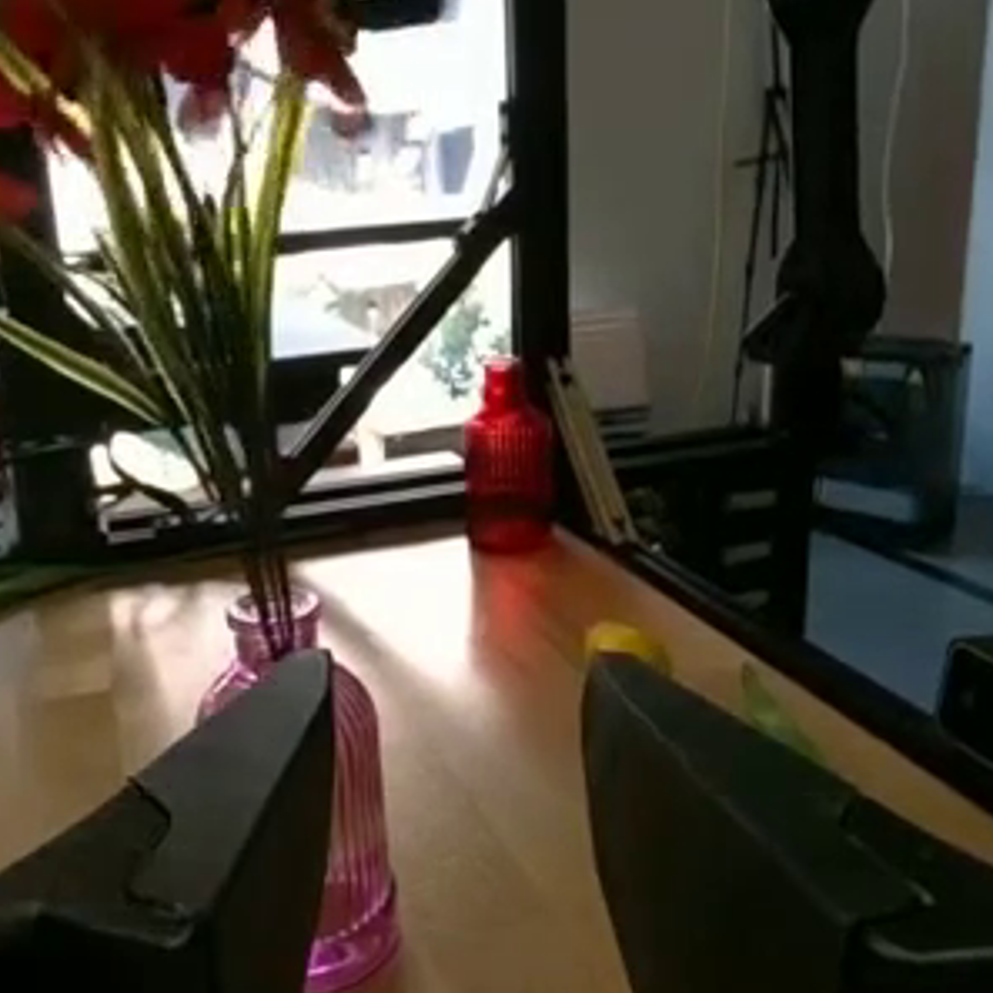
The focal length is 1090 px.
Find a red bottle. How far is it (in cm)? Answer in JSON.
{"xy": [509, 432], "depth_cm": 75.5}
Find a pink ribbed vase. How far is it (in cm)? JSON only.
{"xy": [352, 934], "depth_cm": 36.0}
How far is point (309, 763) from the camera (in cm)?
8.2
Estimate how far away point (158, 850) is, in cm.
6.4
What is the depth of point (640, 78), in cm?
340.6
